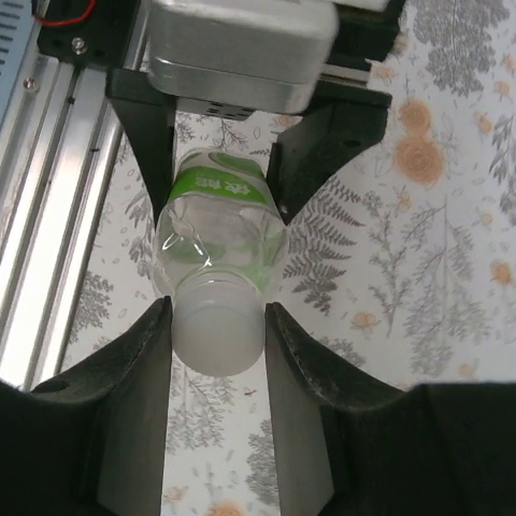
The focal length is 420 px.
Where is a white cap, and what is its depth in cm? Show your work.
Pixel: (217, 327)
Edge pixels: (218, 273), (218, 375)
Size in the image = 375 - 273 = 102 px
Real size ≈ 3.6 cm
Distance from the camera = focal length × real size / size in the image = 420 × 3.6 / 102 = 14.8 cm
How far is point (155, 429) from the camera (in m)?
0.10
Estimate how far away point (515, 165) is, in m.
0.38
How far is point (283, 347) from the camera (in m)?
0.10
